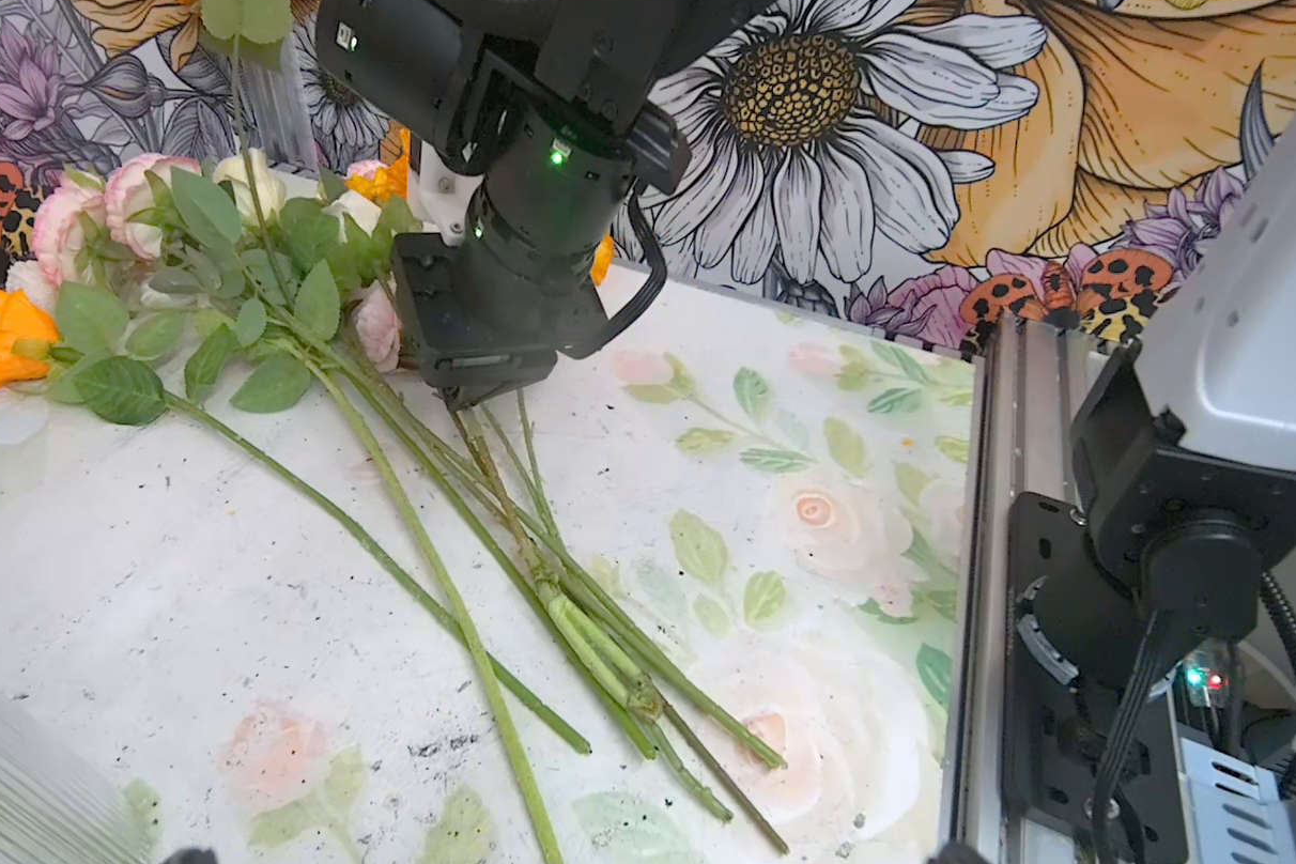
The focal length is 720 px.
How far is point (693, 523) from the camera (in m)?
0.43
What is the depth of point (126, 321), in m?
0.49
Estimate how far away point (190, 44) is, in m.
0.68
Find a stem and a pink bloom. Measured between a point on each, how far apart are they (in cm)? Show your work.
Stem: at (176, 401), depth ≈ 46.4 cm
Pink bloom: at (70, 204), depth ≈ 50.7 cm
Offset across the image ≈ 16.7 cm
Depth offset = 50.7 - 46.4 = 4.3 cm
Straight-line distance = √(offset across the image² + depth offset²) = √(16.7² + 4.3²) = 17.2 cm
